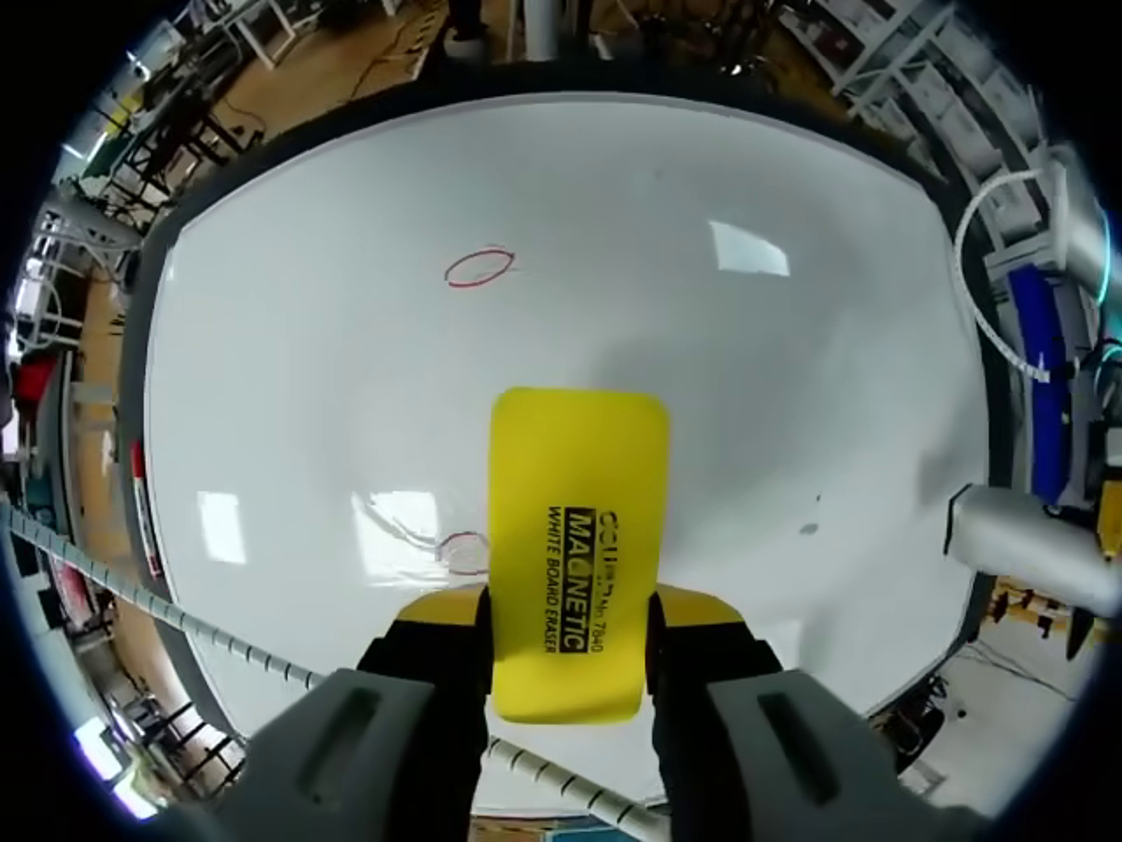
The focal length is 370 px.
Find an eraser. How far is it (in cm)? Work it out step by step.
Position in the image: (579, 492)
Edges: (489, 556), (658, 556)
Apparent size = 658 - 489 = 169 px
Actual size ≈ 4.4 cm
Depth = focal length · actual size / apparent size = 370 · 4.4 / 169 = 9.6 cm
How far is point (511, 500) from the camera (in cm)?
9.1
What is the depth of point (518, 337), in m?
0.188
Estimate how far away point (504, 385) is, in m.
0.188
